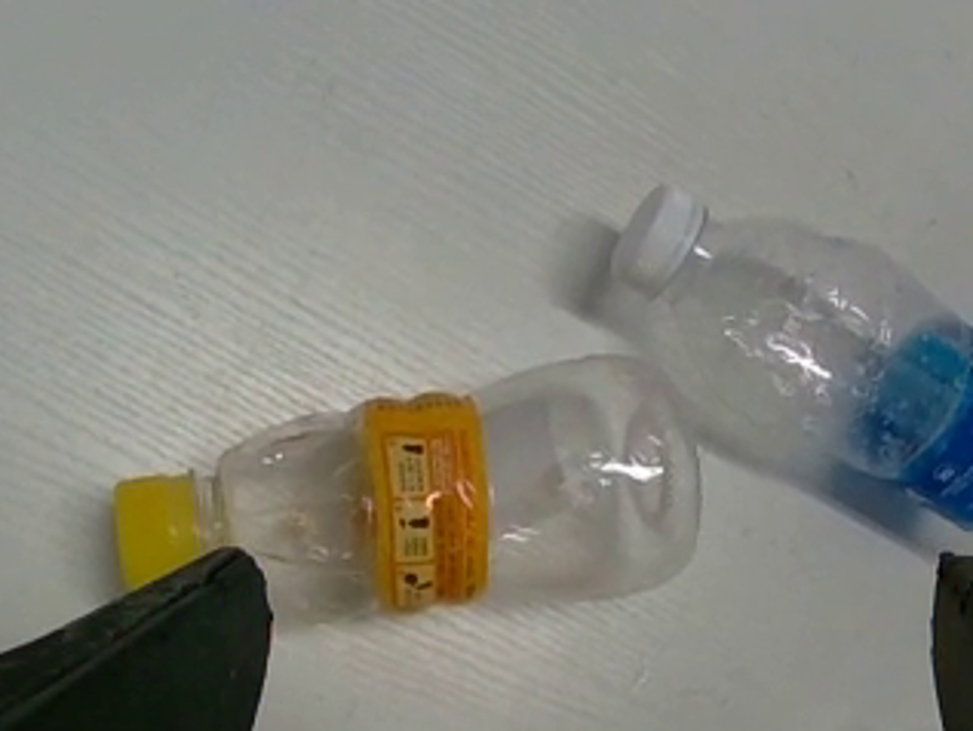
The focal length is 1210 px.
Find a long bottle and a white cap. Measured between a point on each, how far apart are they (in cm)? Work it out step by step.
Long bottle: at (805, 348), depth: about 35.5 cm
White cap: at (664, 231), depth: about 34.1 cm
Difference in the image plane: about 5.2 cm
Depth difference = 35.5 - 34.1 = 1.4 cm
Total distance = sqrt(difference in the image plane^2 + depth difference^2) = sqrt(5.2^2 + 1.4^2) = 5.4 cm
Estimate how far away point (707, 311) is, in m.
0.354
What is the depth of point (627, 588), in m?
0.335
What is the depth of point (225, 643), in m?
0.136
